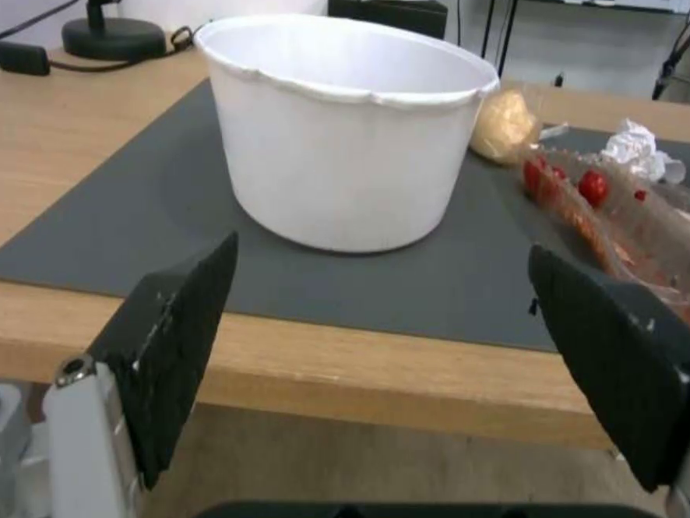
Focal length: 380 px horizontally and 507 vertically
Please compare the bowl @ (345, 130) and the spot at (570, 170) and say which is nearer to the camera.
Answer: bowl @ (345, 130)
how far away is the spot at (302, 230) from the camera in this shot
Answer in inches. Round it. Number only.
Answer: 10
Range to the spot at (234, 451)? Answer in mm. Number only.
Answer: 1042
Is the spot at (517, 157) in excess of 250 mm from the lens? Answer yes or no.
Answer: Yes
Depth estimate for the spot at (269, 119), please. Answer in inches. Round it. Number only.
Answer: 9
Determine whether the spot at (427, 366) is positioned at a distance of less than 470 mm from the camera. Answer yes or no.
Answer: Yes
